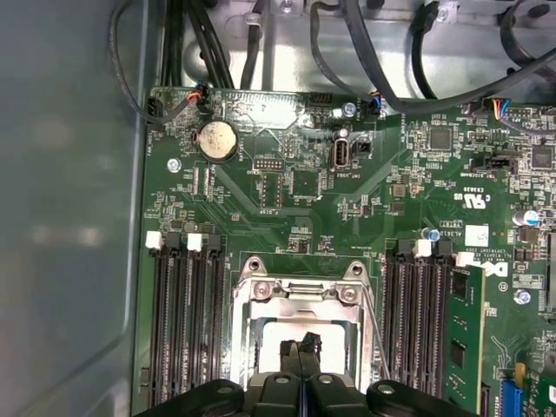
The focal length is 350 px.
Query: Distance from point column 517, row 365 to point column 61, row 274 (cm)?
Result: about 22.4 cm
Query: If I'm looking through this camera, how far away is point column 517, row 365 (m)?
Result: about 0.183 m
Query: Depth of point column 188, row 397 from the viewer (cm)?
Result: about 9.7 cm
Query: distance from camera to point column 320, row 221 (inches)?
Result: about 7.5 in
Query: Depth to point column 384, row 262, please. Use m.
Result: about 0.190 m
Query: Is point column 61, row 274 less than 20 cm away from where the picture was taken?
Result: yep
